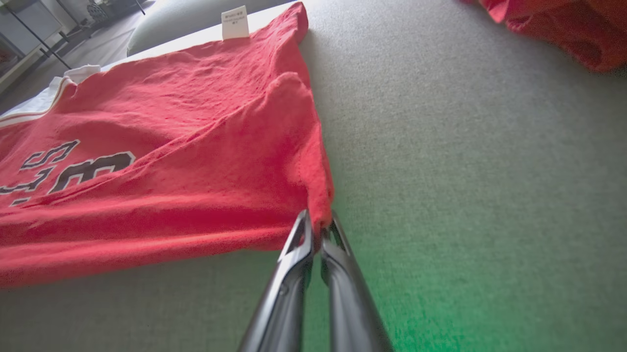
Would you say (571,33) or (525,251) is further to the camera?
(571,33)

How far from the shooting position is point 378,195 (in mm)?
125

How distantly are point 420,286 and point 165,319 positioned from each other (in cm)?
12.4

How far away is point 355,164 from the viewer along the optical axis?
0.449 feet

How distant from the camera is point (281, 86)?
11.7 centimetres

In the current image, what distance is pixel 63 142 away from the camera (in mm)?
201

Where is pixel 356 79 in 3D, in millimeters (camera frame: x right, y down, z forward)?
(31, -68, 173)

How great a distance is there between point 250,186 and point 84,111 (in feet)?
0.736

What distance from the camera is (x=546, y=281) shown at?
0.307 feet

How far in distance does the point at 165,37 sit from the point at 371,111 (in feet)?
1.845

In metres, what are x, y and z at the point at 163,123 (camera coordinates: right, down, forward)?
(-0.108, -0.038, 0.174)

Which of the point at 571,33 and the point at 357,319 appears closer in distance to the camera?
the point at 357,319

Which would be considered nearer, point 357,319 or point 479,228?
point 357,319

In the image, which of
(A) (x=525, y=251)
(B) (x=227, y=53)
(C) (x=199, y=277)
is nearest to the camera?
(A) (x=525, y=251)

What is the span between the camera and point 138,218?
5.10 inches

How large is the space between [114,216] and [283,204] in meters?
0.097

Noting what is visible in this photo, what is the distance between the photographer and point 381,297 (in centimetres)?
10.4

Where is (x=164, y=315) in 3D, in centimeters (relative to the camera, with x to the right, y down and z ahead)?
(-7.6, 7.1, 12.2)

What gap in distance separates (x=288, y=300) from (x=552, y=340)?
10.2cm

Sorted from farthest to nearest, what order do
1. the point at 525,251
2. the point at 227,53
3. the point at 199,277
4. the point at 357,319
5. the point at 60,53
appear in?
the point at 60,53 → the point at 227,53 → the point at 199,277 → the point at 525,251 → the point at 357,319

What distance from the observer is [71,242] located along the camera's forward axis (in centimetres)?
13.5

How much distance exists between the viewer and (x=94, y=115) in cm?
20.8

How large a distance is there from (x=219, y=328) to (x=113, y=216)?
8.5cm
